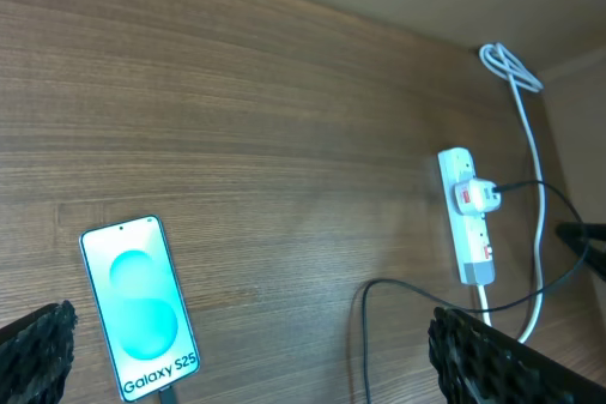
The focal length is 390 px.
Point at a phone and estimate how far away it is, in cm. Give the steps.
Pixel: (126, 252)
Edges: (99, 318), (180, 297)
Size in the image = sqrt((180 - 99)^2 + (318 - 297)^2) = 84 px
True size ≈ 6.9 cm
Depth = focal length * true size / size in the image = 390 * 6.9 / 84 = 32.0 cm
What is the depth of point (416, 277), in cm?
51.8
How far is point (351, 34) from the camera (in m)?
0.564
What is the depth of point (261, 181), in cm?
43.1
